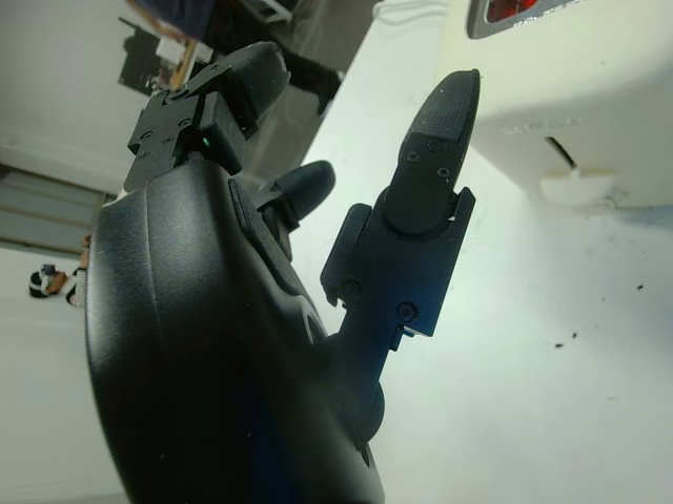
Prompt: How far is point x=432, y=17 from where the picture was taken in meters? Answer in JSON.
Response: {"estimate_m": 0.431}

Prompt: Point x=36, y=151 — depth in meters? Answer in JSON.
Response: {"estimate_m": 2.927}

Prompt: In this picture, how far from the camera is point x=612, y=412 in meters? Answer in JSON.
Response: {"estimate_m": 0.212}

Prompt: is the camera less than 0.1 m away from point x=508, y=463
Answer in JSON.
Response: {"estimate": false}

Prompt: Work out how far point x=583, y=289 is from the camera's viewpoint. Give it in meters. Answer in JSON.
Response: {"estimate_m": 0.244}

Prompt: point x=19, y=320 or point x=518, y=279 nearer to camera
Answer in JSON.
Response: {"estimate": "point x=518, y=279"}

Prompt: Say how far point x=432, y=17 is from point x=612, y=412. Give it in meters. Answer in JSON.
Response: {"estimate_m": 0.488}

